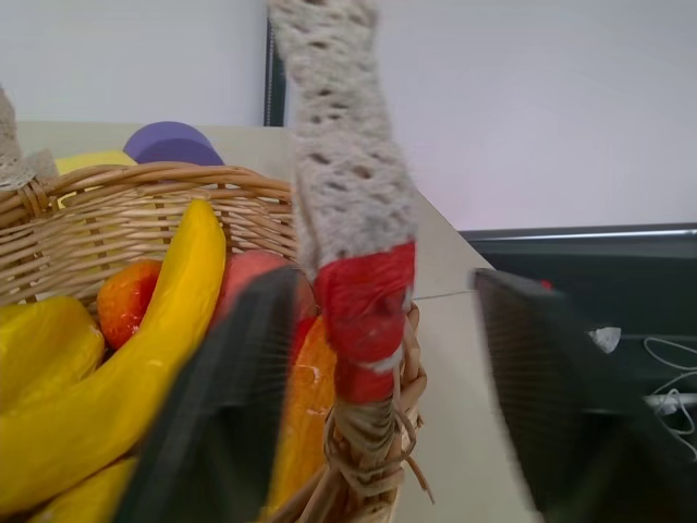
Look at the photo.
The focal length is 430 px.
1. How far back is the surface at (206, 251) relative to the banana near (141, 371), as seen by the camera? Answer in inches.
1.5
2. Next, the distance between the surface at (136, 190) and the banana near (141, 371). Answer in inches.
4.4
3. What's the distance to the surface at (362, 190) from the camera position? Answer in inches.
3.1
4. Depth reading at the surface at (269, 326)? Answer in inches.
2.9
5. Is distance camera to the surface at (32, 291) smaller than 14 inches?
yes
